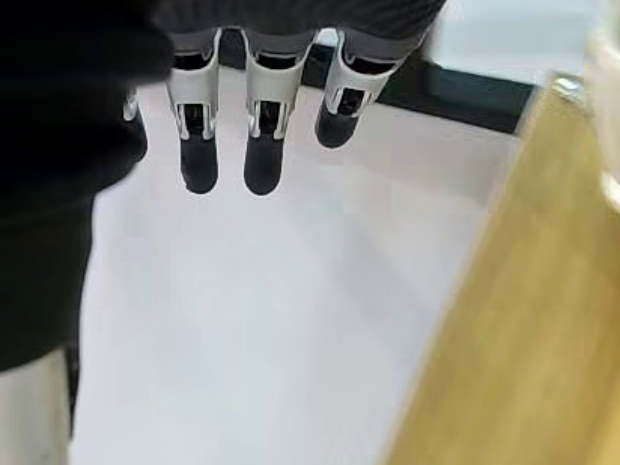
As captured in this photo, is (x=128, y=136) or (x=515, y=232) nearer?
(x=128, y=136)

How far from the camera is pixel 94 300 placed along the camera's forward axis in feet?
1.120

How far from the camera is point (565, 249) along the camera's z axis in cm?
24.2

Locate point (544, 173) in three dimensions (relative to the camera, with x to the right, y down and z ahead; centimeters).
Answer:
(11.8, -3.1, 25.5)

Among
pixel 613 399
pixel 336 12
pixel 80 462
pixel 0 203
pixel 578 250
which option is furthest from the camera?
pixel 80 462

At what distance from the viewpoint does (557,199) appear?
0.249 m

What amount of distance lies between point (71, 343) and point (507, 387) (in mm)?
217

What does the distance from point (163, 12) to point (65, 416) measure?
59mm

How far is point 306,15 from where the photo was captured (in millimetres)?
68

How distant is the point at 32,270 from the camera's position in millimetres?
49

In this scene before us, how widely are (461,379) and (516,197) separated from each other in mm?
97

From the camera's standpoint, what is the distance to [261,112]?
0.144 metres

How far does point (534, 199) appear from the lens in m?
0.252

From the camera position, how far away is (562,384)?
8.91 inches

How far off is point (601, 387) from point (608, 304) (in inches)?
1.44

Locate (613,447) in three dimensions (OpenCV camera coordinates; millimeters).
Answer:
(109, 78, 190)

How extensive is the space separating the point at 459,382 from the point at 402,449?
4.2 cm

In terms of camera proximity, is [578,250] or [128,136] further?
[578,250]

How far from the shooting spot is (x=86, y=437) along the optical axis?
1.031 ft

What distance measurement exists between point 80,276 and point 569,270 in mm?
236

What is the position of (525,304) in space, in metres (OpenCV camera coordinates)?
(0.101, 0.034, 0.239)

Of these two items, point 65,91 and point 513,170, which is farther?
point 513,170

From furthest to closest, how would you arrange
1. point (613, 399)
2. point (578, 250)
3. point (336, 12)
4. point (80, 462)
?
point (80, 462) → point (578, 250) → point (613, 399) → point (336, 12)
